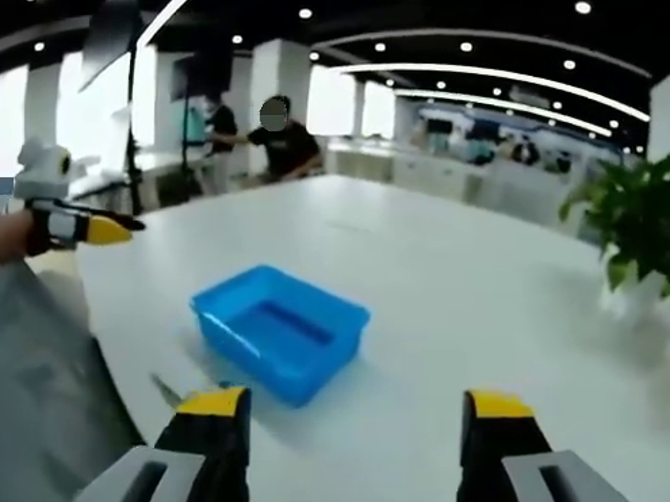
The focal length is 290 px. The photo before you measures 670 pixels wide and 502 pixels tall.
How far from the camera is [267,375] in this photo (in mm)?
234

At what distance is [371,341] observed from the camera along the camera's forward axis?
326 mm

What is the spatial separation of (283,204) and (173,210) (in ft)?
1.120

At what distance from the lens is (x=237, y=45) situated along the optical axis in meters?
3.346

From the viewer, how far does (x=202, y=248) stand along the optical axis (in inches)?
20.98

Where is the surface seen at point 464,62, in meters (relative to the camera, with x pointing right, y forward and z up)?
(2.024, 3.531, 3.037)

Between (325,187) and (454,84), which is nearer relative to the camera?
(325,187)

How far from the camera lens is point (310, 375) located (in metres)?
0.222

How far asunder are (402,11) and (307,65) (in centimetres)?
165.2

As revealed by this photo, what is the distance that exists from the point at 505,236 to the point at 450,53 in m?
4.159

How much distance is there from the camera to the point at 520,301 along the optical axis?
0.413m

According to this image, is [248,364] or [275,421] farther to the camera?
[248,364]

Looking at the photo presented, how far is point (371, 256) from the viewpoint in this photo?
54.6 centimetres

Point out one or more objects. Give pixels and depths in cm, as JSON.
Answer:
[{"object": "tweezers", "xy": [165, 390], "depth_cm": 22.7}]

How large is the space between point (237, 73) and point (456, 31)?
3233 millimetres

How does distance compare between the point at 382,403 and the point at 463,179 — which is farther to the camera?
the point at 463,179

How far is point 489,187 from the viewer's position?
1453 millimetres

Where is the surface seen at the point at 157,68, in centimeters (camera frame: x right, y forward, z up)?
(-254.3, 285.8, 255.4)
